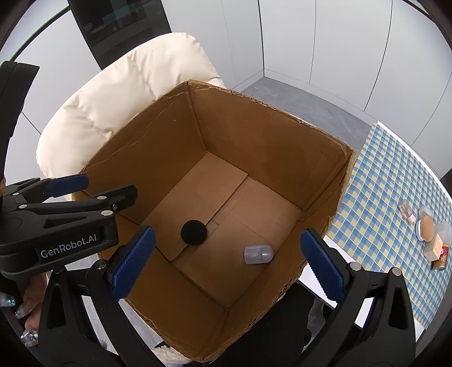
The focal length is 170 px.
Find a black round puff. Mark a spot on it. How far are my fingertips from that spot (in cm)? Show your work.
Where the fingertips would meet: at (228, 226), depth ≈ 12.9 cm
Black round puff: at (193, 232), depth ≈ 33.6 cm
Forward = object depth - fingertip depth = 33.6 - 12.9 = 20.7 cm
Right of the fingertips ≈ -6.7 cm
Down from the fingertips ≈ 7.3 cm
Distance = sqrt(forward^2 + right^2 + down^2) = sqrt(20.7^2 + (-6.7)^2 + 7.3^2) = 22.9 cm
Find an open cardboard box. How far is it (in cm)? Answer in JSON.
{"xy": [254, 118], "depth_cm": 24.7}
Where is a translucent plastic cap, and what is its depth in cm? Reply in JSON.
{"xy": [258, 255], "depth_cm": 30.3}
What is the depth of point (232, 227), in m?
0.35
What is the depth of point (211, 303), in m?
0.25
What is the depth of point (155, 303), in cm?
14.4
